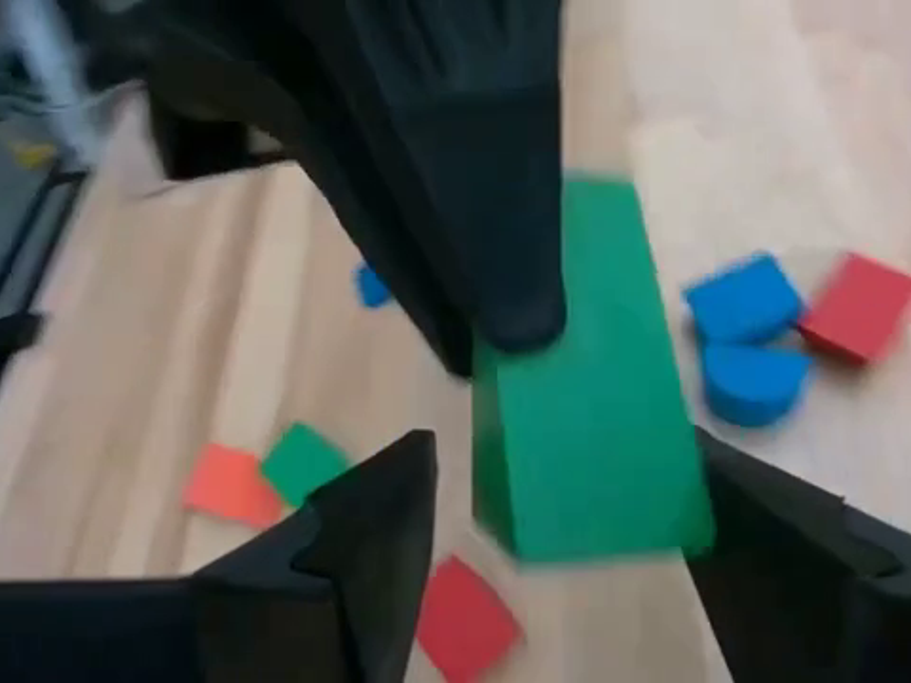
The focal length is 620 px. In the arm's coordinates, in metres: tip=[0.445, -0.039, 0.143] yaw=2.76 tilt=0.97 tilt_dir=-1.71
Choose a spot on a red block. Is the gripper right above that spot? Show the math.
Red block: at (469, 628)
Spot straight below the gripper: (563, 449)
Error right in the picture ≈ -0.068 m
Error up in the picture ≈ -0.011 m
Picture right, in the arm's axes = (cos(yaw), sin(yaw)) = (cos(2.76), sin(2.76)) = (-0.928, 0.372)
Picture up, in the arm's axes = (-sin(yaw), cos(yaw)) = (-0.372, -0.928)
Move = error right * picture right + error up * picture up = -0.068 * (-0.928, 0.372) + (-0.011) * (-0.372, -0.928) = (0.067, -0.015) m
New position = tip + move = (0.445, -0.039) + (0.067, -0.015) = (0.512, -0.054) m
Distance to move = sqrt(0.067^2 + (-0.015)^2) = 0.069 m
Lined up (within 0.02 m)? 0.069 >= 0.02, so no
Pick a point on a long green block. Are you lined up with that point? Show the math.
Long green block: at (587, 473)
Spot straight below the gripper: (563, 449)
Error right in the picture ≈ 0.009 m
Error up in the picture ≈ -0.014 m
Picture right, in the arm's axes = (cos(yaw), sin(yaw)) = (cos(2.76), sin(2.76)) = (-0.928, 0.372)
Picture up, in the arm's axes = (-sin(yaw), cos(yaw)) = (-0.372, -0.928)
Move = error right * picture right + error up * picture up = 0.009 * (-0.928, 0.372) + (-0.014) * (-0.372, -0.928) = (-0.003, 0.016) m
New position = tip + move = (0.445, -0.039) + (-0.003, 0.016) = (0.442, -0.023) m
Distance to move = sqrt((-0.003)^2 + 0.016^2) = 0.016 m
Lined up (within 0.02 m)? 0.016 < 0.02, so yes
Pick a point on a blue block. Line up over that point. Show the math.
Blue block: at (744, 302)
Spot straight below the gripper: (563, 449)
Error right in the picture ≈ 0.047 m
Error up in the picture ≈ 0.100 m
Picture right, in the arm's axes = (cos(yaw), sin(yaw)) = (cos(2.76), sin(2.76)) = (-0.928, 0.372)
Picture up, in the arm's axes = (-sin(yaw), cos(yaw)) = (-0.372, -0.928)
Move = error right * picture right + error up * picture up = 0.047 * (-0.928, 0.372) + 0.100 * (-0.372, -0.928) = (-0.081, -0.075) m
New position = tip + move = (0.445, -0.039) + (-0.081, -0.075) = (0.364, -0.114) m
Distance to move = sqrt((-0.081)^2 + (-0.075)^2) = 0.110 m
Already lined up (within 0.02 m)? 0.110 >= 0.02, so no
